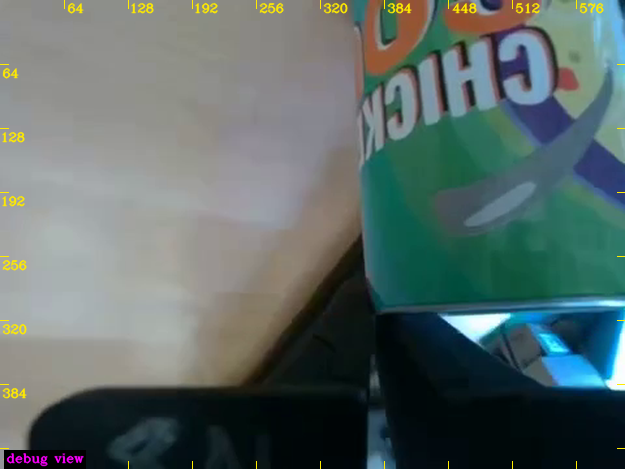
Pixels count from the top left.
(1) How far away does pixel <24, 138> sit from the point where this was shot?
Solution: 126 mm
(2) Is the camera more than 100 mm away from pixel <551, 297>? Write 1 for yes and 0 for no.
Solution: 0
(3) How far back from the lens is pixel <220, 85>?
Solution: 130 mm
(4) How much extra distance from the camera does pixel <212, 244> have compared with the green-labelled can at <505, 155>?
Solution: 113 mm
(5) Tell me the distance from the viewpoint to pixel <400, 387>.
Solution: 77 mm
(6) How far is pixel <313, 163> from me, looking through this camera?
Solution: 162 mm
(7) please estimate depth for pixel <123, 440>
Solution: 35 mm
